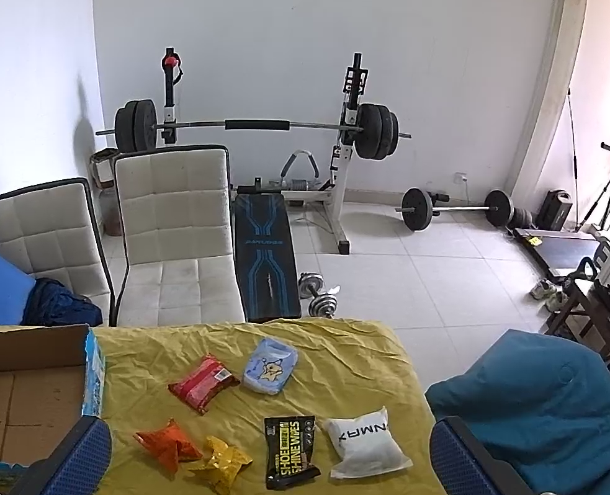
The spot at pixel (x=443, y=18) is how far from the camera? Answer in a sentence.
=> The distance between the camera and the spot at pixel (x=443, y=18) comes out to 1.96 m.
Judging from the image, how far is the spot at pixel (x=557, y=324) from the spot at pixel (x=562, y=247)? Answer in a sentence.
=> As the crow flies, the spot at pixel (x=557, y=324) to the spot at pixel (x=562, y=247) is 1.12 m.
Depth reading at the spot at pixel (x=161, y=428)? Answer in a sentence.
=> In this image, the depth of the spot at pixel (x=161, y=428) is roughly 0.53 m.
which is nearer, the spot at pixel (x=563, y=378) or the spot at pixel (x=562, y=247)
Answer in a sentence.
=> Of the spot at pixel (x=563, y=378) and the spot at pixel (x=562, y=247), the one in front from the camera's view is the spot at pixel (x=563, y=378).
From where this photo was taken, how far away is the spot at pixel (x=64, y=28)? Answer in a sentence.
=> The depth of the spot at pixel (x=64, y=28) is 1.35 m.
Could you estimate how far the spot at pixel (x=557, y=324) is from the camera? Answer in a sentence.
=> The z-distance from the camera to the spot at pixel (x=557, y=324) is 1.77 m.
What depth would a depth sensor at the camera report for the spot at pixel (x=143, y=62)? Answer in a sentence.
=> The image puts the spot at pixel (x=143, y=62) at a depth of 1.90 m.
How far apart are the spot at pixel (x=563, y=378) and the spot at pixel (x=161, y=428) in real space, point to point? Answer in a sentence.
=> Taking depth into account, the spot at pixel (x=563, y=378) and the spot at pixel (x=161, y=428) are 0.76 m apart.
